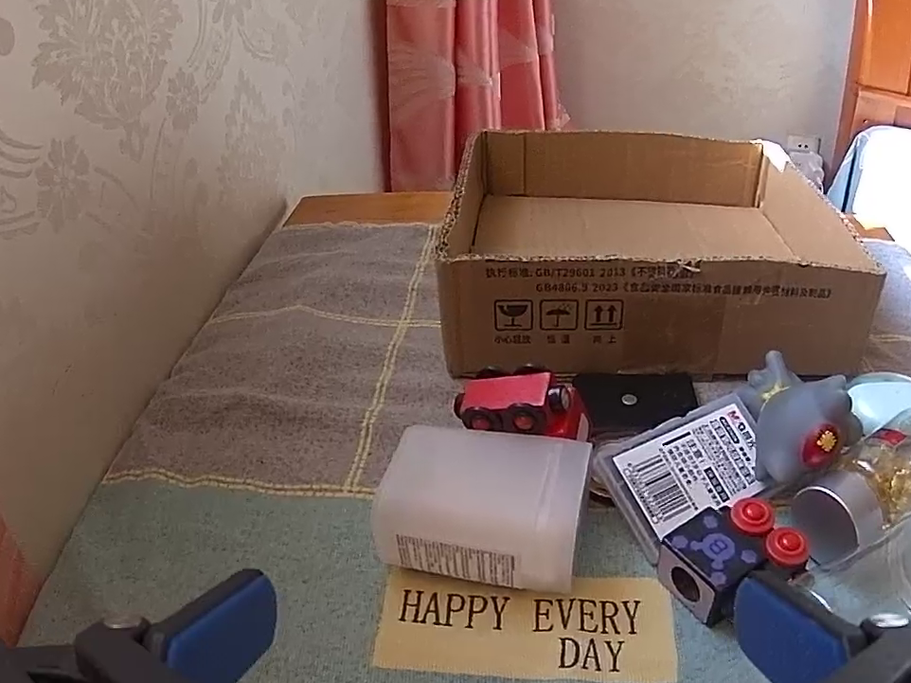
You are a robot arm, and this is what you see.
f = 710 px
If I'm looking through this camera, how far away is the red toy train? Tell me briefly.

About 30.6 cm from the camera.

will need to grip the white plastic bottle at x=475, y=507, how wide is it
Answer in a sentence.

It's about 8.2 cm across.

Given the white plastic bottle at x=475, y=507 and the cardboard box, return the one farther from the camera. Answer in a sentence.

The cardboard box sits farther back.

